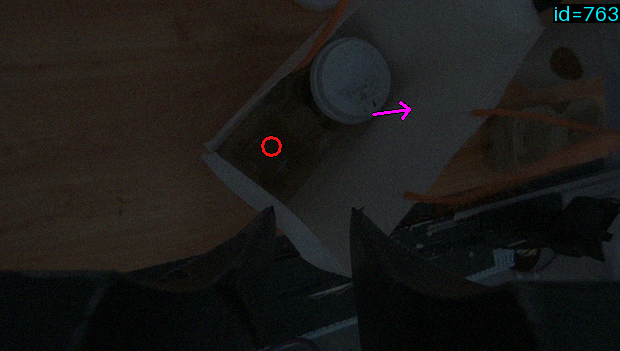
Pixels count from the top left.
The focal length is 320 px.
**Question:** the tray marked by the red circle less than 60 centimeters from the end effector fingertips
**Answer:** yep

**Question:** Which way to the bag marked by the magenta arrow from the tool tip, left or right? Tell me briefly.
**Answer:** Should be right.

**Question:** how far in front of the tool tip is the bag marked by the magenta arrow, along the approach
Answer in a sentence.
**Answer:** That'd be 15.2 centimeters.

